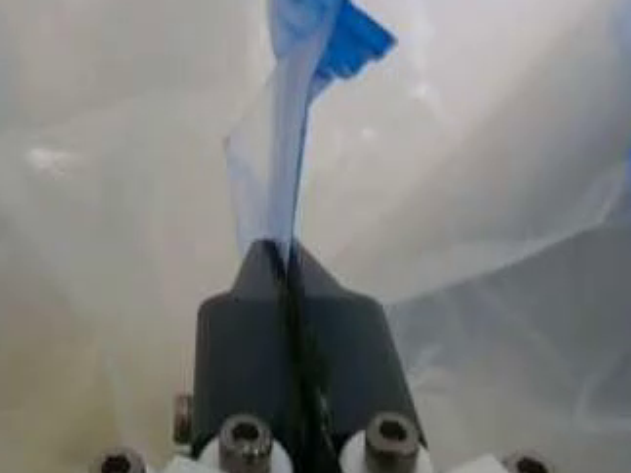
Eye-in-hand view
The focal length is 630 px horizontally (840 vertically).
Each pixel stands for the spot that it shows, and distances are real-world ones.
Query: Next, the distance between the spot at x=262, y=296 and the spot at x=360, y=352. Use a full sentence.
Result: The distance from the spot at x=262, y=296 to the spot at x=360, y=352 is 2.3 centimeters.
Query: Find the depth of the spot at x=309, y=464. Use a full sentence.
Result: The camera's distance to the spot at x=309, y=464 comes out to 9.7 centimeters.
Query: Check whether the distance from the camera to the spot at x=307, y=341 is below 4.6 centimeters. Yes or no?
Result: No.
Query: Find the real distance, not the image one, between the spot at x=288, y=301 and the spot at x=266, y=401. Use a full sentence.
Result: The 3D distance between the spot at x=288, y=301 and the spot at x=266, y=401 comes to 2.5 centimeters.
